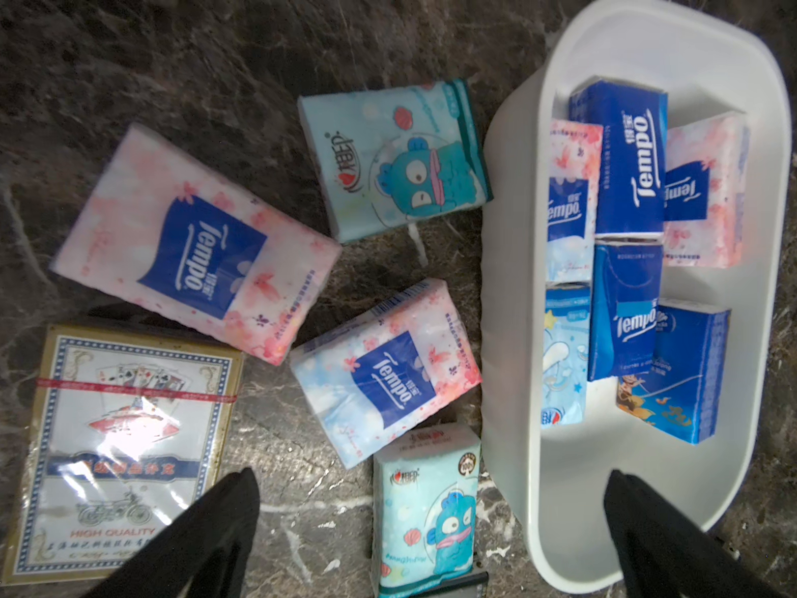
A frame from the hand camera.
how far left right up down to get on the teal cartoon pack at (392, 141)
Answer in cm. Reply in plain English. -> Before approaching the teal cartoon pack at (392, 141), the arm must first move 1.9 centimeters left and 7.8 centimeters up.
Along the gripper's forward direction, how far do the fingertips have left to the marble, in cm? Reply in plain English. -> Ignoring sideways offset, the marble is ahead of the fingertips along the gripper's pointing direction by 9.6 centimeters.
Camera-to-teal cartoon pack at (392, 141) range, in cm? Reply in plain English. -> The distance between the lens and the teal cartoon pack at (392, 141) is 13.8 centimeters.
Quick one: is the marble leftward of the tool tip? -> Yes.
